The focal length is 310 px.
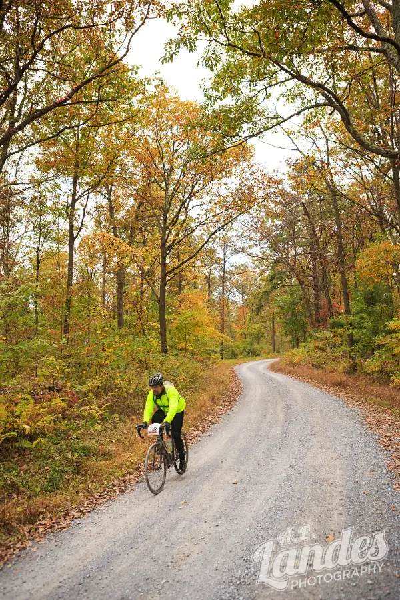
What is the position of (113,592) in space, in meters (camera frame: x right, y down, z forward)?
(-0.92, 3.09, 3.23)

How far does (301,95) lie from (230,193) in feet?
19.1

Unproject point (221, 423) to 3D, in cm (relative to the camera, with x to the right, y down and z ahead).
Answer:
(72, 409, 1016)

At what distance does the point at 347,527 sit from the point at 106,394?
8.32 metres

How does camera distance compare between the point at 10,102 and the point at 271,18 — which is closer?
the point at 271,18

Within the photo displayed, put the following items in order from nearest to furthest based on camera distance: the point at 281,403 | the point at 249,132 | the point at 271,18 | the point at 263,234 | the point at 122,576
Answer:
the point at 122,576 < the point at 271,18 < the point at 249,132 < the point at 281,403 < the point at 263,234

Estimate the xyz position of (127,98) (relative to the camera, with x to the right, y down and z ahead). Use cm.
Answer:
(-197, -550, 833)

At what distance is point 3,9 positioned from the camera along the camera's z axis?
5934 millimetres

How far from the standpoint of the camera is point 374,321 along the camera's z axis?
55.6 ft

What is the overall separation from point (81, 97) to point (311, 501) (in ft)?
35.1

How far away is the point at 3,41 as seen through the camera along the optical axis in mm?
6566

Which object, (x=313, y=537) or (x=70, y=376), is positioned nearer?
(x=313, y=537)

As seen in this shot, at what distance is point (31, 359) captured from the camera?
8.98 m

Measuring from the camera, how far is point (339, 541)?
3.79 m

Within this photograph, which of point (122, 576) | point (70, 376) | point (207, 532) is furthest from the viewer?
point (70, 376)

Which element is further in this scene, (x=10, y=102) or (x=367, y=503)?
(x=10, y=102)

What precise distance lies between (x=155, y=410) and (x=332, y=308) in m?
23.7

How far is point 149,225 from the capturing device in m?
19.8

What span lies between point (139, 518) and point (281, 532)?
2.14 metres

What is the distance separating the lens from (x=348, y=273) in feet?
80.1

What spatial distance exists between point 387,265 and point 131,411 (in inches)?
473

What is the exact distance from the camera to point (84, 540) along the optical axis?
4262mm

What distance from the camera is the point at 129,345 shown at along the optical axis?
12.9m
